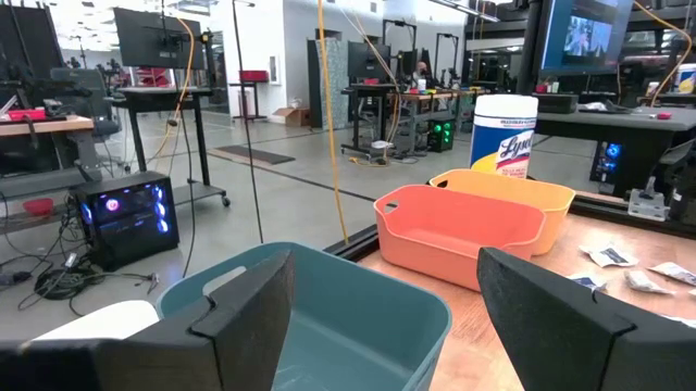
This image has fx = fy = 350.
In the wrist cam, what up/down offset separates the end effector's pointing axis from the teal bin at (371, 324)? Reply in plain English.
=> To bring the jaws onto the teal bin vertically in the wrist view, the gripper should travel 15.9 cm down.
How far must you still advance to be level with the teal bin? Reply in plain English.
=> The forward distance from the fingertips along the gripper's pointing direction to the teal bin is 16.3 cm.
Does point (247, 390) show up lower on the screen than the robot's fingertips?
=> Yes.
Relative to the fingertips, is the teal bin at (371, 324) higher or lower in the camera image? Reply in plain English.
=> In the camera image, the teal bin at (371, 324) appears lower than the fingertips.
